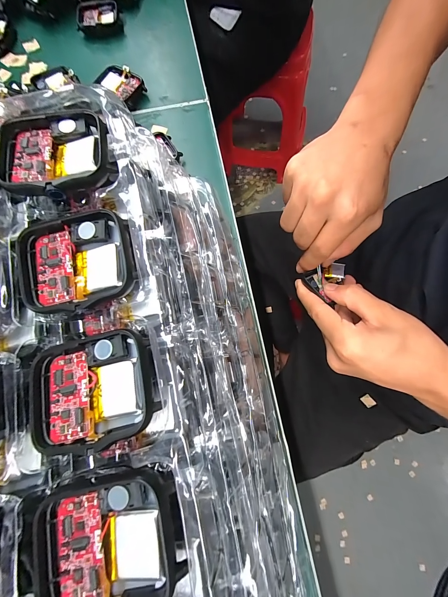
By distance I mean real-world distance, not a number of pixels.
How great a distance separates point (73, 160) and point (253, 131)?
1266mm

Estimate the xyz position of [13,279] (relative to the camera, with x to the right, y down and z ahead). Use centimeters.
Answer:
(-8.4, -0.8, 10.3)

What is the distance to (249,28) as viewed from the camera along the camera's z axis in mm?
541

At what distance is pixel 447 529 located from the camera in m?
0.699

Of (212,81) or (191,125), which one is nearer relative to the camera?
(191,125)

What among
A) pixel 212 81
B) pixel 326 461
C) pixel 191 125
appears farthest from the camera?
pixel 212 81

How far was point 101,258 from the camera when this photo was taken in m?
0.103

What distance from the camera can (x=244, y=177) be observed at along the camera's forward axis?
106.3cm

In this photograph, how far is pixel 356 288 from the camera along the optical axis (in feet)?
0.717

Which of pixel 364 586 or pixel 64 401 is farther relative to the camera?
pixel 364 586

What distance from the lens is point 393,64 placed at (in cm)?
20.4

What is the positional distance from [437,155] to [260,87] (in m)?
1.065

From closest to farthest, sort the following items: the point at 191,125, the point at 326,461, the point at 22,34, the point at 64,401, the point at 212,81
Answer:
the point at 64,401, the point at 191,125, the point at 22,34, the point at 326,461, the point at 212,81

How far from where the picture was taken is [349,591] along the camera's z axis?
685 mm

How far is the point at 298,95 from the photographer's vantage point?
0.782 meters

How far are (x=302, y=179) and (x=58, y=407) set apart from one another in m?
0.216

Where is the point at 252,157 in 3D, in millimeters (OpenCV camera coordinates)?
(116, -555, 935)

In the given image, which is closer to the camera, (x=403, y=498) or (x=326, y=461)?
(x=326, y=461)

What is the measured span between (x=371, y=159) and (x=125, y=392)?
238 mm

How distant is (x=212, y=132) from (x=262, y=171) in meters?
0.941

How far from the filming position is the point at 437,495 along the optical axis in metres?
0.733

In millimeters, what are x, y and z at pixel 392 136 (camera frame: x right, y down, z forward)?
(142, -137, 194)

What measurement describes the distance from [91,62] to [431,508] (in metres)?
1.266
